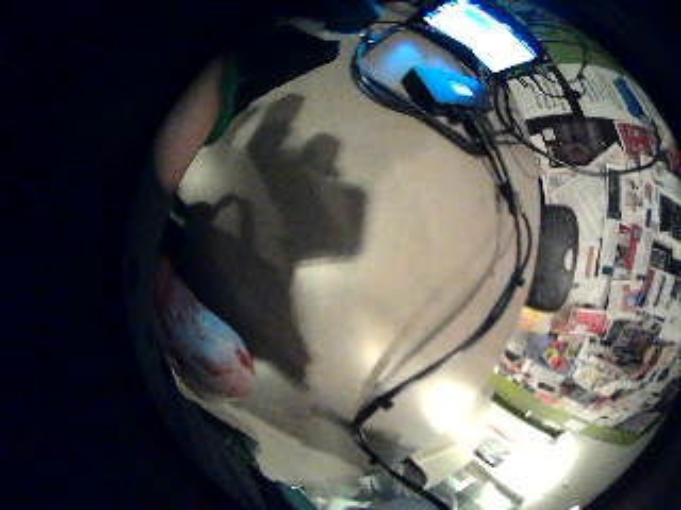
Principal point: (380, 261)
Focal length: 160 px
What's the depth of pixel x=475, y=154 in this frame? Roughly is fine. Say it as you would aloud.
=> Five inches.
